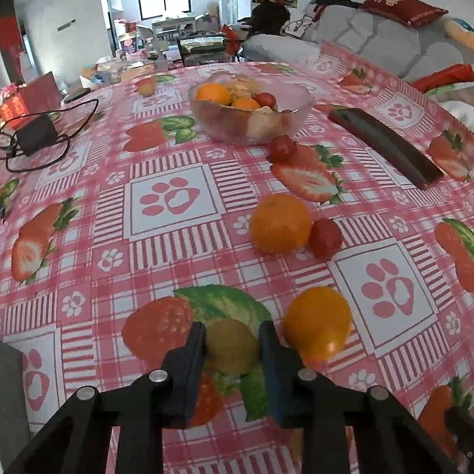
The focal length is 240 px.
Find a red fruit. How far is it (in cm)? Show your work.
Pixel: (325, 237)
Edges: (321, 261), (331, 219)
Size in the image = sqrt((331 - 321)^2 + (261 - 219)^2) = 43 px
Actual size ≈ 2.6 cm
Distance = focal length * actual size / size in the image = 240 * 2.6 / 43 = 14.5 cm
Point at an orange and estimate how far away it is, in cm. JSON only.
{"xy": [317, 322], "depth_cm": 9.8}
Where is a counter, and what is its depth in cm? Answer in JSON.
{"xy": [166, 237], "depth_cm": 16.1}
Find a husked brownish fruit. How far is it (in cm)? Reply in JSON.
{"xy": [232, 349], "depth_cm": 10.4}
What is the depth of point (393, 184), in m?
0.193
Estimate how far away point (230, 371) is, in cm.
11.1
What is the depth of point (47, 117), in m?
0.247
